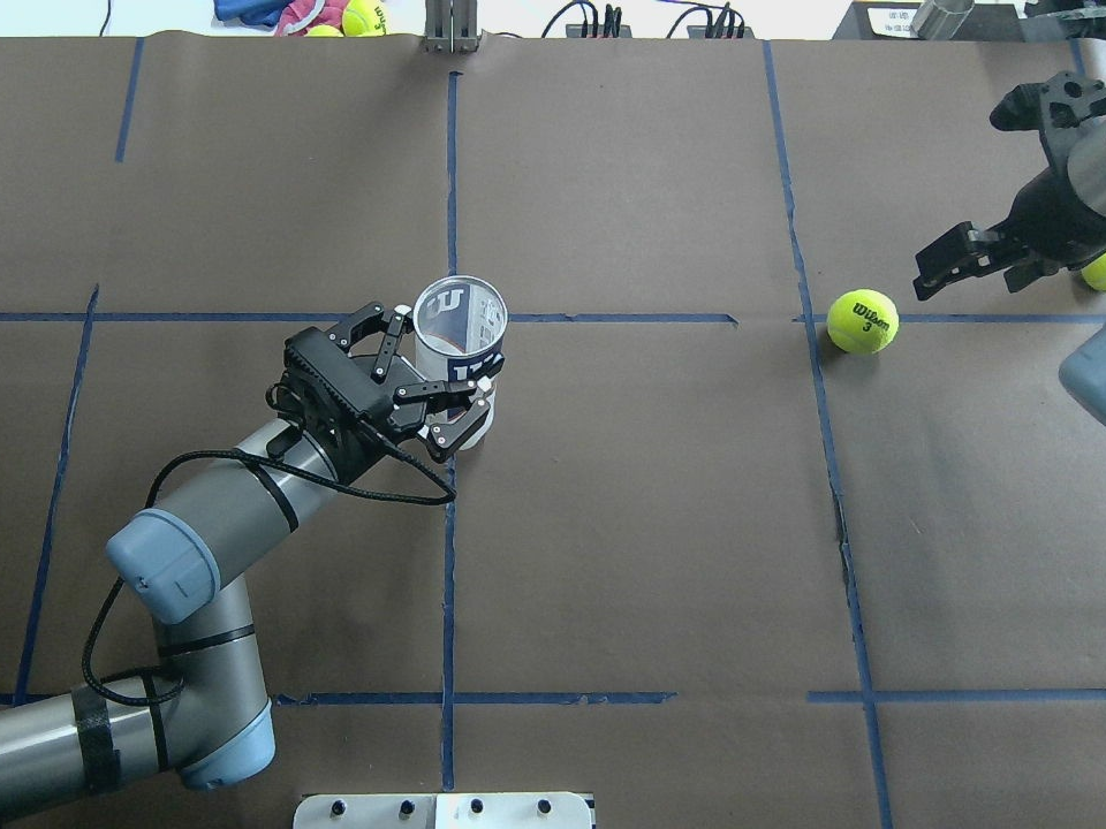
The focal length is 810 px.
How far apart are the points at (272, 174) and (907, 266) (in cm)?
75.1
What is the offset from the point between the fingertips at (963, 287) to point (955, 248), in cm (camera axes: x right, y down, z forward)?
-6.3, -1.8, -9.2
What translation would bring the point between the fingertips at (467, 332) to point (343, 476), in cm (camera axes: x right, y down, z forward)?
-9.0, 11.6, -9.7
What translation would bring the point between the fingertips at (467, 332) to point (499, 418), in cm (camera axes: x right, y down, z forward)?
3.4, 7.5, 16.5
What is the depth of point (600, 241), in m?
0.933
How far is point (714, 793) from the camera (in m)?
0.732
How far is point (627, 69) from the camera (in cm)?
102.5
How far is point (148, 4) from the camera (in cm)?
119.7
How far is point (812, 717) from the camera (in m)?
0.753
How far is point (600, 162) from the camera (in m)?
0.973
